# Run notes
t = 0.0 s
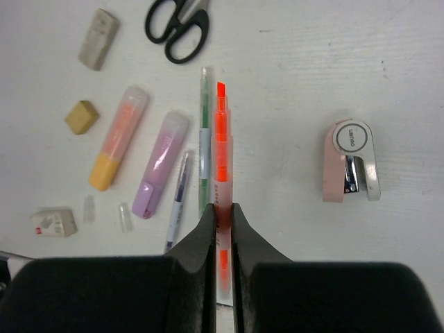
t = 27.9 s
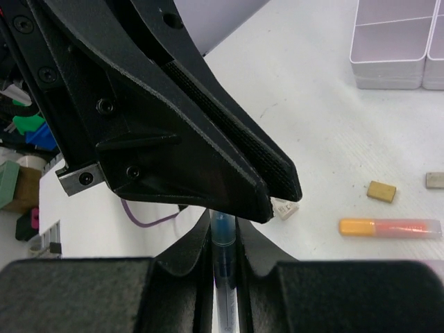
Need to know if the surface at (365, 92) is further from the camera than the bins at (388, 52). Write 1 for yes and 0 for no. 1
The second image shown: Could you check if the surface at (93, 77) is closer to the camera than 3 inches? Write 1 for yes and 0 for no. 0
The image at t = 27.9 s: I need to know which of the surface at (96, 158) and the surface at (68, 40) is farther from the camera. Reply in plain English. The surface at (96, 158) is further.
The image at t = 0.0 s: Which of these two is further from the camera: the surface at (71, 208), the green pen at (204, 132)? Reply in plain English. That's the surface at (71, 208).
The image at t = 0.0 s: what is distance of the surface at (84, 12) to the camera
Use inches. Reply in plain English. Approximately 10.5 inches.
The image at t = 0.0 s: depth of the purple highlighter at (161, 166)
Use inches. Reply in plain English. The depth is 10.5 inches.
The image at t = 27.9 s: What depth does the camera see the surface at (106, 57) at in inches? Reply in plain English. Estimated at 3.3 inches.
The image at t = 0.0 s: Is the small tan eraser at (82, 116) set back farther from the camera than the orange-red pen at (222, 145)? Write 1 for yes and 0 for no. 1
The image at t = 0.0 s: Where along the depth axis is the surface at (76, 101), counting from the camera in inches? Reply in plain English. About 11.6 inches.
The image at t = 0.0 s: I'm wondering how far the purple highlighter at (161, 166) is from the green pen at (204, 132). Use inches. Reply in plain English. Somewhere around 2.2 inches.
